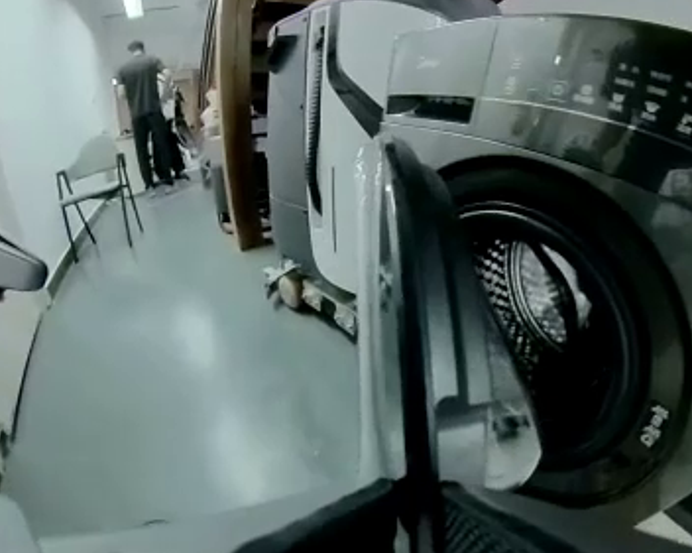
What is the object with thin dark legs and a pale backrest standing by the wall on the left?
It is a chair.
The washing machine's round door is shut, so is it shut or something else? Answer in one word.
Open
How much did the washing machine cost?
I can't tell the washing machine's price from the photo.
Let me check the distance from the surface at (x=258, y=272) to the surface at (x=282, y=489). (Unit: centimetres)
Just about 114.1 centimetres.
Estimate the true distance between the dark washing machine near (x=653, y=166) and the surface at (x=238, y=91). (Unit: centimetres)
About 172.5 centimetres, straight-line.
